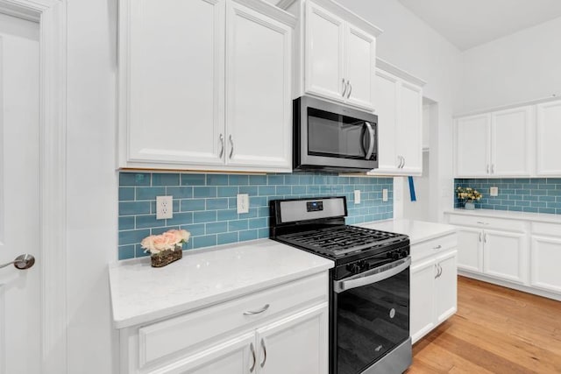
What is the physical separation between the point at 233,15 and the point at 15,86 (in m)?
1.05

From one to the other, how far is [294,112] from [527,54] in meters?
3.98

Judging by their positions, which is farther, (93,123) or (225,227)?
(225,227)

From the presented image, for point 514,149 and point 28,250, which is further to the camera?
point 514,149

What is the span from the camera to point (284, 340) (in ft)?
3.90

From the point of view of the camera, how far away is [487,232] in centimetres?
336

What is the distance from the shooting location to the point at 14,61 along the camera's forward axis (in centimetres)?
116

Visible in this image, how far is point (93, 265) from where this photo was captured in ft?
4.15

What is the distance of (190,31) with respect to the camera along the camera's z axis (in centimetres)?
125

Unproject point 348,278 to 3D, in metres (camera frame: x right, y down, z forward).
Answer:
(0.36, 0.49, 1.41)

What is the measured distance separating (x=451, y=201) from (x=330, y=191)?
2751 millimetres

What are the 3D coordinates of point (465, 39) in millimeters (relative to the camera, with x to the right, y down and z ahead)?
(2690, -2136, 3832)

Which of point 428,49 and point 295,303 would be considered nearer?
point 295,303

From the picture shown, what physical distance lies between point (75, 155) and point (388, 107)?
2174mm

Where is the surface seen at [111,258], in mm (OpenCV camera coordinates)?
(-837, 356, 1310)

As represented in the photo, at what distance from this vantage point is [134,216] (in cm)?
137

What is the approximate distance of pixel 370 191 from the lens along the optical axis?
2.59 m

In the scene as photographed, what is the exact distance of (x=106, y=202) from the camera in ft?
4.27

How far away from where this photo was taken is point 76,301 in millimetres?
1229

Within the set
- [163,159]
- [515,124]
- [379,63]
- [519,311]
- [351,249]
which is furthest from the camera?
[515,124]

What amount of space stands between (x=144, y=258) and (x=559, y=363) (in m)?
2.93

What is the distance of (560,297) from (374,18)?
3.63 m

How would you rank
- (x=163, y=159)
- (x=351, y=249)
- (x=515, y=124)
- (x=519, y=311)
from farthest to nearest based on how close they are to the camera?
(x=515, y=124) > (x=519, y=311) > (x=351, y=249) > (x=163, y=159)
